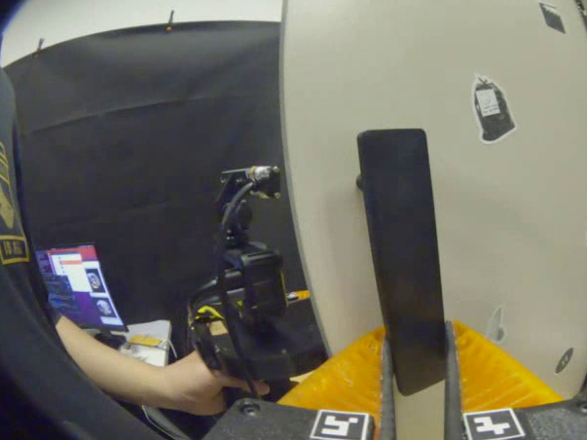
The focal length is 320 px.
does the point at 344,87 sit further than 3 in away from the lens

Yes.

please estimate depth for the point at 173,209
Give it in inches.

47.6 in.

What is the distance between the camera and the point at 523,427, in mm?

45 mm.

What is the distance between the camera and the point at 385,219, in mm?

118 mm.

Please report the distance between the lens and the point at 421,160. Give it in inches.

4.5 in.

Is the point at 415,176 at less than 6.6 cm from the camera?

No.

